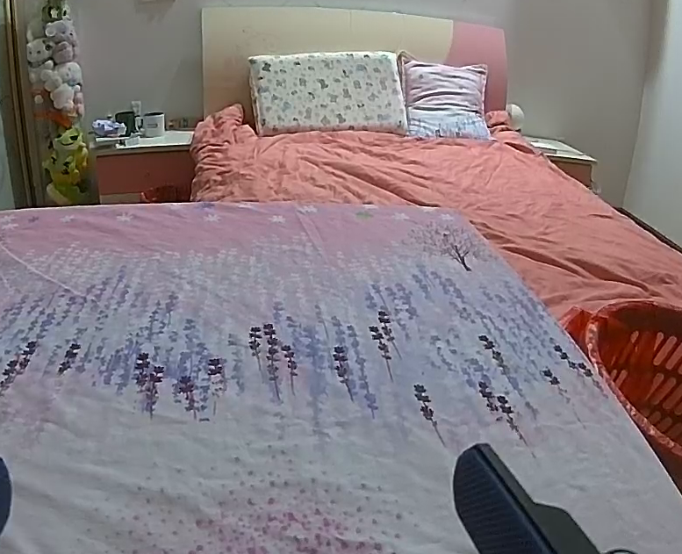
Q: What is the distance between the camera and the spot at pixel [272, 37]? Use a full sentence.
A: The spot at pixel [272, 37] sits 2.272 metres from the camera.
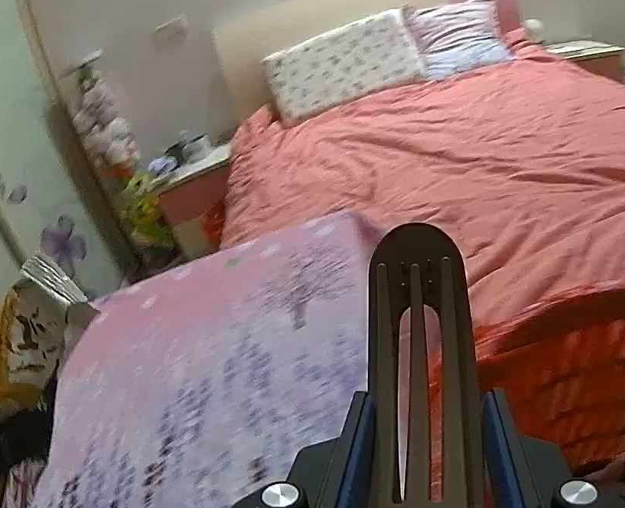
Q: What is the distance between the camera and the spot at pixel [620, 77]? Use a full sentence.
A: The spot at pixel [620, 77] sits 1.990 metres from the camera.
